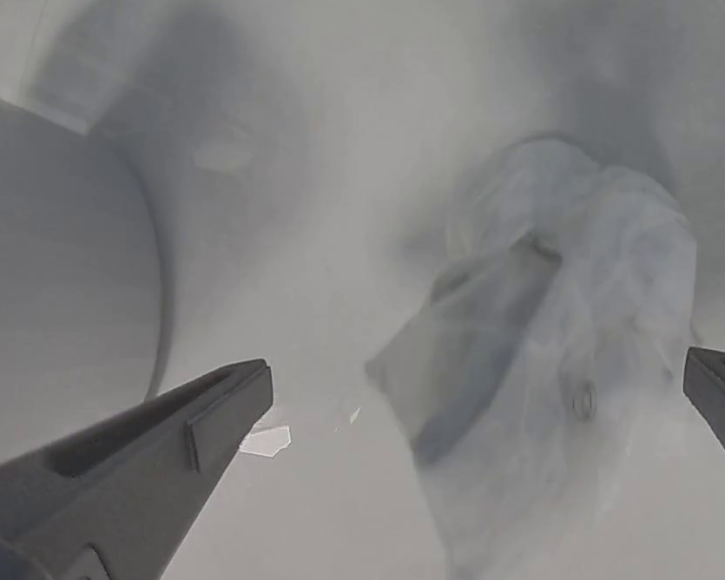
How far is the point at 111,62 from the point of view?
10.25 inches

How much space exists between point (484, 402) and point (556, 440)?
2.3 cm

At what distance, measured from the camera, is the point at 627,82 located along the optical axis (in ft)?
0.438

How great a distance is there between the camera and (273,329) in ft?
0.671

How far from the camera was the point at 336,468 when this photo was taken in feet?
0.638

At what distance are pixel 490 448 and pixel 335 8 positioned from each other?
195mm

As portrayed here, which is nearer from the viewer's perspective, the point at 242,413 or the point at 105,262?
the point at 242,413

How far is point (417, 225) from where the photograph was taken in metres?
0.173

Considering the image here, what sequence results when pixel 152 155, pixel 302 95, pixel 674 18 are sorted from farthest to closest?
pixel 152 155 > pixel 302 95 > pixel 674 18

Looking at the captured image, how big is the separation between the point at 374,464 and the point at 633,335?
12.2cm

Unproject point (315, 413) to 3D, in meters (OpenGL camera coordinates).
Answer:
(-0.020, -0.052, -0.197)

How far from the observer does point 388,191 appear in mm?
178

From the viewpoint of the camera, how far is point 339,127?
0.187m

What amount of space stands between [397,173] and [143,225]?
13.5 centimetres

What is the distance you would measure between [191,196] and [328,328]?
99mm

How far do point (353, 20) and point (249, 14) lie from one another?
6.6cm

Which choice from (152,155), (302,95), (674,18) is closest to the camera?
(674,18)

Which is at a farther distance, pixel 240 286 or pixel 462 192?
pixel 240 286

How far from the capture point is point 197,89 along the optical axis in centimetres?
22.4

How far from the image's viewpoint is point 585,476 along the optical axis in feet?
0.296

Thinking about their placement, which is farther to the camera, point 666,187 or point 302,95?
point 302,95

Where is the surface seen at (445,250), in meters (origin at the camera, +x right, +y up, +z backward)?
(0.031, 0.014, -0.168)

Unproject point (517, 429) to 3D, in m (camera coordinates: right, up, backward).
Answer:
(0.026, -0.026, -0.078)
